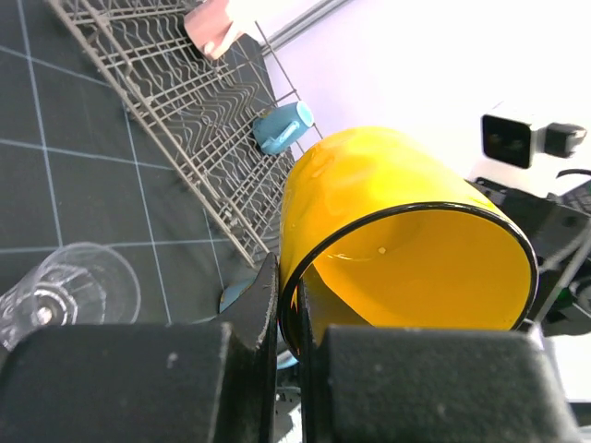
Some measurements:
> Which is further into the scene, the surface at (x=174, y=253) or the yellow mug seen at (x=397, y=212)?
The surface at (x=174, y=253)
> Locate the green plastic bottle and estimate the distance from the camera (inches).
No green plastic bottle in view, so I can't say.
